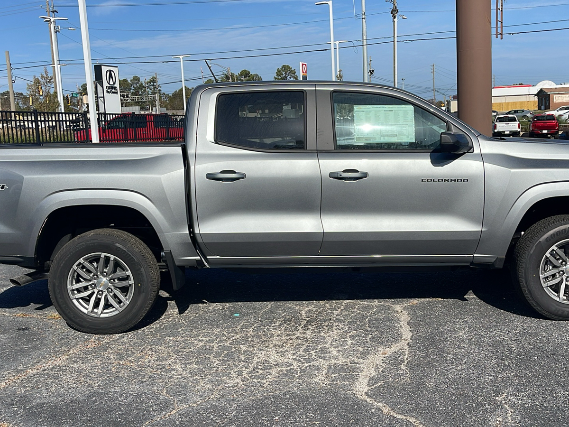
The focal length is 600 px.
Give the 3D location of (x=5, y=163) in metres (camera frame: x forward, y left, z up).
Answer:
(4.65, 2.15, 0.39)

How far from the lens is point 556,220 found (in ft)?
15.2

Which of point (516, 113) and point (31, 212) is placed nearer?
point (31, 212)

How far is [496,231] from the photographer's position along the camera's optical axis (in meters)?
4.65

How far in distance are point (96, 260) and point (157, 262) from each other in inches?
19.5

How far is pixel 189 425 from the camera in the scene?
3.32 meters

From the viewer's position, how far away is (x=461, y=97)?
1079 centimetres

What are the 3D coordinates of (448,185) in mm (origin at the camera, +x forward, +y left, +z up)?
(4609, -1276, 220)

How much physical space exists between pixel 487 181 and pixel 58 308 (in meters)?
3.51

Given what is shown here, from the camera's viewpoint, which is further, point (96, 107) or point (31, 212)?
point (96, 107)

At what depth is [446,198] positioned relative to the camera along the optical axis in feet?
15.2

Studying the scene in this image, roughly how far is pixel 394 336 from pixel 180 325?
1769 millimetres

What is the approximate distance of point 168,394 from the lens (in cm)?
372

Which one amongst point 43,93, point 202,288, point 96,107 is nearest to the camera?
point 202,288

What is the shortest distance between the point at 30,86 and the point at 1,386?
7778 cm

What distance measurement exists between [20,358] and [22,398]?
2.42 ft

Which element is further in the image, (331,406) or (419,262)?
(419,262)

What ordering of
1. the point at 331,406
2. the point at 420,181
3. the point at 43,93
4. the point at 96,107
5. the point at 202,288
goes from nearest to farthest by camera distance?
1. the point at 331,406
2. the point at 420,181
3. the point at 202,288
4. the point at 96,107
5. the point at 43,93

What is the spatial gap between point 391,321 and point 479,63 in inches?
278

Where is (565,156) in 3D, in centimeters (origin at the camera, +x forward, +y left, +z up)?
(460, -219, 45)

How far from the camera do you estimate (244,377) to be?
3.93 m

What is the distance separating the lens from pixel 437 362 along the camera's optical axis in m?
4.04

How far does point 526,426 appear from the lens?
3187mm
